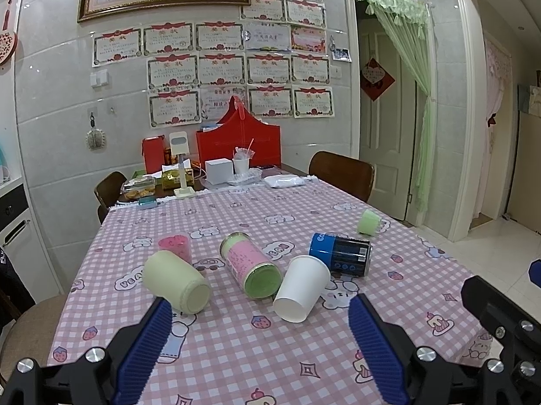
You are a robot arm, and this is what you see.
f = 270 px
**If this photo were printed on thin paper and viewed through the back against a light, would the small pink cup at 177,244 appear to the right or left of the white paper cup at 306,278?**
Right

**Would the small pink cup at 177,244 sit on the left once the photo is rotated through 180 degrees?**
No

